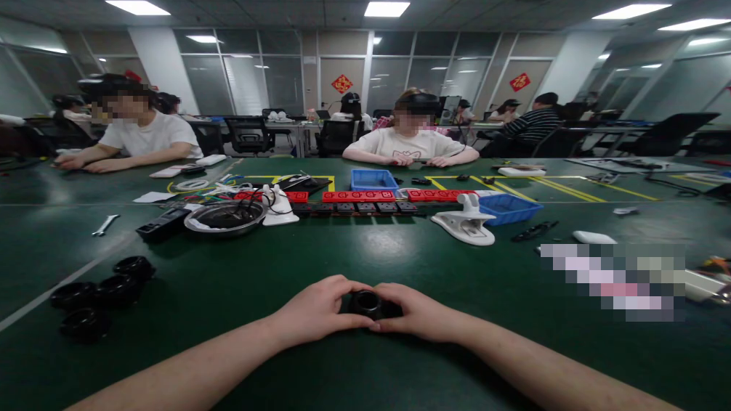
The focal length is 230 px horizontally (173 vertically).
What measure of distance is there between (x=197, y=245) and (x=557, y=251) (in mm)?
687

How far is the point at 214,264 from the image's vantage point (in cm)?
38.2

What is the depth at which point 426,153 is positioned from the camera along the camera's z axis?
1.273m

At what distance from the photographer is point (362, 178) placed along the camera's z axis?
0.799m

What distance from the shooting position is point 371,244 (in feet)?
1.573

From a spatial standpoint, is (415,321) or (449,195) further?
(449,195)

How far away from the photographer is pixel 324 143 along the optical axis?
2.339m

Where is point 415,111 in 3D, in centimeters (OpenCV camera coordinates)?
(23.6, -61.0, 112.7)

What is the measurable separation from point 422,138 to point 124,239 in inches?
52.10

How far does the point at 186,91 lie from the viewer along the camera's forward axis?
409.9 centimetres

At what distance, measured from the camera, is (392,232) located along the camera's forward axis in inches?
20.84

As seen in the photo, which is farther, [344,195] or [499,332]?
[344,195]

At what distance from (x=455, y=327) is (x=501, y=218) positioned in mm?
411

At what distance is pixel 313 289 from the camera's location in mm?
271

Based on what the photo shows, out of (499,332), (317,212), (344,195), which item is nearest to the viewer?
(499,332)

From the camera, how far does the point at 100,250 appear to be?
0.372 meters

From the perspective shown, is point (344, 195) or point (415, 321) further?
point (344, 195)

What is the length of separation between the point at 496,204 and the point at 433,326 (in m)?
0.532

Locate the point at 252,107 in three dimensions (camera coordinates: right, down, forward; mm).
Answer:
(-3182, -3689, 5845)

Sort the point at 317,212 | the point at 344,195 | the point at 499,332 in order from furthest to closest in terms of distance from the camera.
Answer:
the point at 344,195 → the point at 317,212 → the point at 499,332

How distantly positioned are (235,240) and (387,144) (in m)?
1.034

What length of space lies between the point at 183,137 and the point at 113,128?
0.335 metres

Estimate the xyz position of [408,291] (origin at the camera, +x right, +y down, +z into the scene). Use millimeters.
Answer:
(53, 148, 311)
